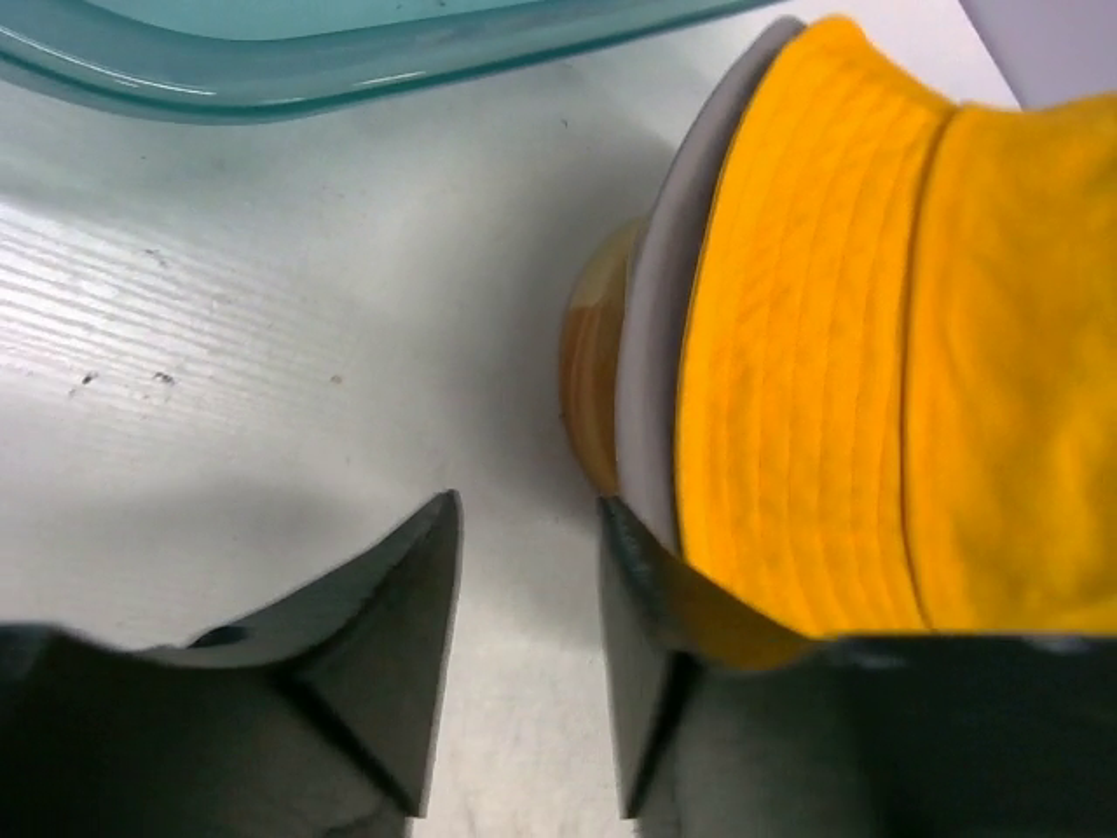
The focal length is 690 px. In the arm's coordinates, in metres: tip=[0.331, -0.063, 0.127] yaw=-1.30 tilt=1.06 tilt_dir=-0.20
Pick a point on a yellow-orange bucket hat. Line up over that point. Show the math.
Yellow-orange bucket hat: pixel (897, 423)
Where the gripper would land: (337, 473)
Gap right in the image ≈ 0.076 m
Gap up in the image ≈ 0.019 m
Image right, in the arm's axes = (cos(yaw), sin(yaw)) = (cos(-1.30), sin(-1.30)) = (0.267, -0.964)
Image up, in the arm's axes = (-sin(yaw), cos(yaw)) = (0.964, 0.267)
Move = gap right * image right + gap up * image up = 0.076 * (0.267, -0.964) + 0.019 * (0.964, 0.267) = (0.039, -0.068) m
Target = tip + move = (0.331, -0.063) + (0.039, -0.068) = (0.370, -0.131) m
Distance to move = sqrt(0.039^2 + (-0.068)^2) = 0.078 m
Lined up before moving (within 0.02 m)? 0.078 >= 0.02, so no
